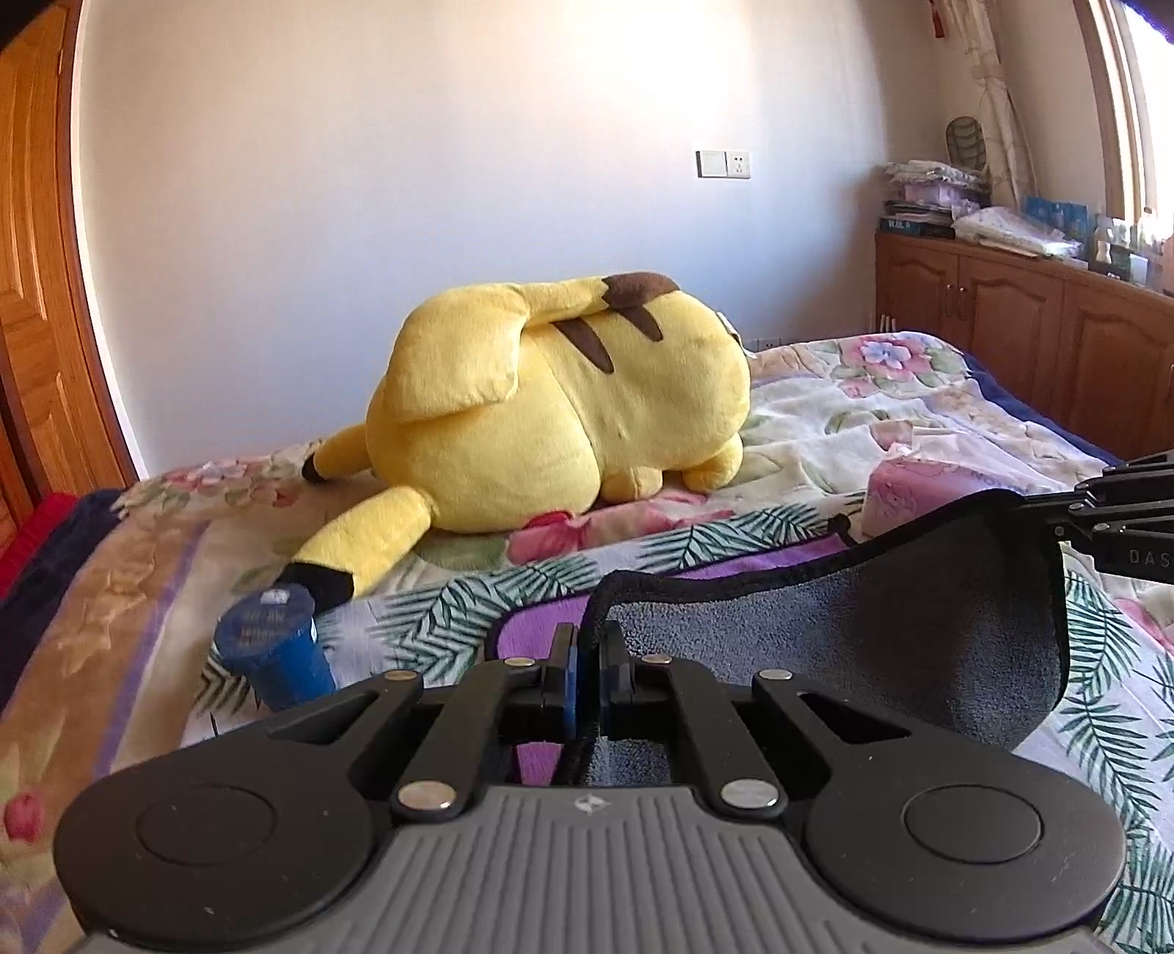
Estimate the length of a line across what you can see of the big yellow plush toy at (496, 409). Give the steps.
Real span ~ 22.0 cm
Edges: (459, 287), (530, 521)
Span in pixels = sqrt((530 - 459)**2 + (521 - 287)**2) = 245 px
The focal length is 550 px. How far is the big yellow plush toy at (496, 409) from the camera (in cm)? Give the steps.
Distance = focal length * real span / span in pixels = 550 * 22.0 / 245 = 49.4 cm
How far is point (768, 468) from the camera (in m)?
0.562
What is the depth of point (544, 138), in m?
1.190
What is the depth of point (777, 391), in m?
0.747
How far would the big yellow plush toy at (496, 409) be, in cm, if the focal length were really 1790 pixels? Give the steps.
Distance = focal length * real span / span in pixels = 1790 * 22.0 / 245 = 160.7 cm
